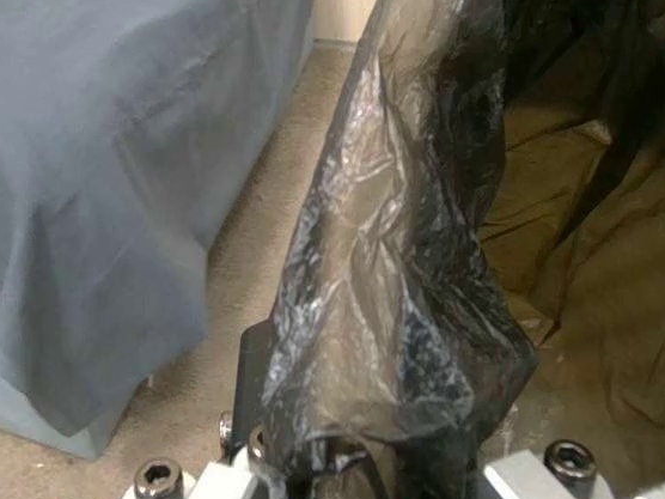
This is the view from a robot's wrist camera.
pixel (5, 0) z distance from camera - 512 millimetres
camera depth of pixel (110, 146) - 412 millimetres
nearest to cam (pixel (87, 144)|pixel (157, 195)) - Pixel (87, 144)
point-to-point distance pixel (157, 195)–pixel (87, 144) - 74 millimetres
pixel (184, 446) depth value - 566 millimetres
